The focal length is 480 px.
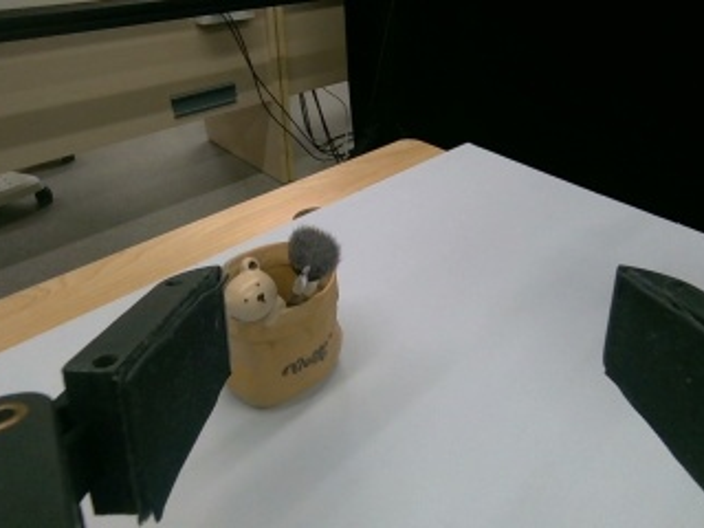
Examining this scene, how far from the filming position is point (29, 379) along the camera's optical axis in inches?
12.91

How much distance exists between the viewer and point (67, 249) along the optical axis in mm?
1516

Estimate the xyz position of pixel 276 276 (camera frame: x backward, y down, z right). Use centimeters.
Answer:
(-32.8, 0.8, -5.1)

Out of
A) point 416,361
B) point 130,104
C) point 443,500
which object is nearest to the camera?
point 443,500

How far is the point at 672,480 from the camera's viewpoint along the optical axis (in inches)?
10.41

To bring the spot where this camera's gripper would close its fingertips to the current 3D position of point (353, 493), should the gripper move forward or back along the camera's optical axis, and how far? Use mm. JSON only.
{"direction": "forward", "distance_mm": 150}

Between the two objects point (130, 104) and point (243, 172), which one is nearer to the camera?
point (130, 104)

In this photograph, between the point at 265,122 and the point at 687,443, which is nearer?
the point at 687,443

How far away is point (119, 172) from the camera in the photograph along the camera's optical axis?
1.94 meters

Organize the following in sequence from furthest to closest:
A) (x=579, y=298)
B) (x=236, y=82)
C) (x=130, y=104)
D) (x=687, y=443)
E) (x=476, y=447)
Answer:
(x=236, y=82)
(x=130, y=104)
(x=579, y=298)
(x=476, y=447)
(x=687, y=443)

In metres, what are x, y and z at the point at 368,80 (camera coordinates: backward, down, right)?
(-1.464, -0.565, 0.052)

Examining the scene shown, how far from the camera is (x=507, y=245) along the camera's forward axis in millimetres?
451

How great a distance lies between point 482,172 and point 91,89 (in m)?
1.15

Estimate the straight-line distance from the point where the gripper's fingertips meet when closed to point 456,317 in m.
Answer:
0.27

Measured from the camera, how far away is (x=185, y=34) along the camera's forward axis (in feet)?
4.45

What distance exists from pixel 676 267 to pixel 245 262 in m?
0.39

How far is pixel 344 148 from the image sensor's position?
2052 mm

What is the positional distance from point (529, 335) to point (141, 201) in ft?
5.50

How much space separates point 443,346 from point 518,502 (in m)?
0.12

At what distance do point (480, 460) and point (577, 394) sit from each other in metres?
0.09

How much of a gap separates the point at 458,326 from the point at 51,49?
127.3cm

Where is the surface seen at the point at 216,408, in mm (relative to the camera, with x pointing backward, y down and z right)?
(-308, 92, -86)

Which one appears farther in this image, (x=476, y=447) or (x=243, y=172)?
(x=243, y=172)

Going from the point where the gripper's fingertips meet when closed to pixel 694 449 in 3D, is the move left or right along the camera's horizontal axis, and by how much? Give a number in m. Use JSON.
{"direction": "right", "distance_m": 0.041}

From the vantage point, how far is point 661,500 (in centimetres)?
25.6

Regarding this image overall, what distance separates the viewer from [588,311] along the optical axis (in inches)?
14.82

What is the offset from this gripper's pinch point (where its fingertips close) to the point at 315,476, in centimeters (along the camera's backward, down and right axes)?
(-15.8, 11.3, -3.4)
